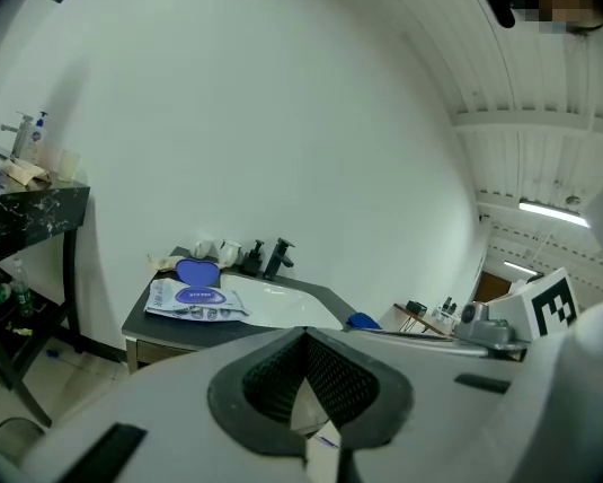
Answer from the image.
Operator: How much distance separates the camera from the spot at x=228, y=281, in mm? Return JSON.
Robot: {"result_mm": 547}
Operator: How much distance separates the camera from the spot at x=369, y=228, in mm? Return JSON.
Robot: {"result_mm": 996}
Operator: Please tell me the depth of the spot at x=239, y=189 as seen from the camera. Give it in mm. Return JSON.
Robot: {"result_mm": 640}
Operator: Check if the spot at x=370, y=191 is closer to camera than the spot at x=435, y=175. Return JSON.
Robot: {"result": true}
Operator: Of the spot at x=224, y=307 and the spot at x=387, y=217, which sits deeper in the scene? Return JSON.
Robot: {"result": "spot at x=387, y=217"}
Operator: How far off is the spot at x=435, y=175 from the spot at x=224, y=307, in mm? Return JSON.
Robot: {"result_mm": 1803}
Operator: need distance the spot at x=369, y=228 to the spot at x=370, y=191
Give it in mm. Return JSON.
Robot: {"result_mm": 223}
